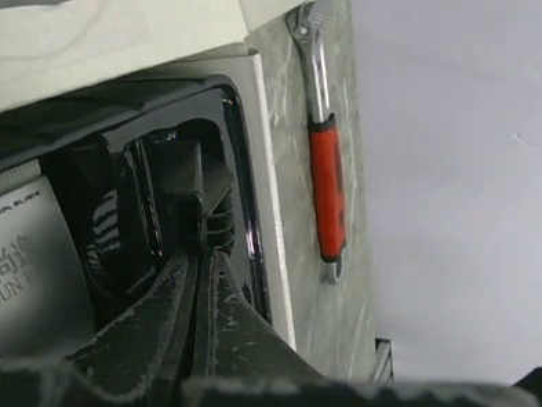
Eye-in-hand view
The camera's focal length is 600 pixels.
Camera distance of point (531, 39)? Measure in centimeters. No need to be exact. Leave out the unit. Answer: 52
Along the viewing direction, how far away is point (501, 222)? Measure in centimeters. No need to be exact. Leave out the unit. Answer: 59
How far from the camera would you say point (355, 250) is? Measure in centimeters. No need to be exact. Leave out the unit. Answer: 55
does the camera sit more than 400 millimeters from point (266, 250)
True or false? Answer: false
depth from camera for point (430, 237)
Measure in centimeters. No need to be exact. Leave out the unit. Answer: 62
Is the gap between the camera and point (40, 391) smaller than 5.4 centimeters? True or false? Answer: true
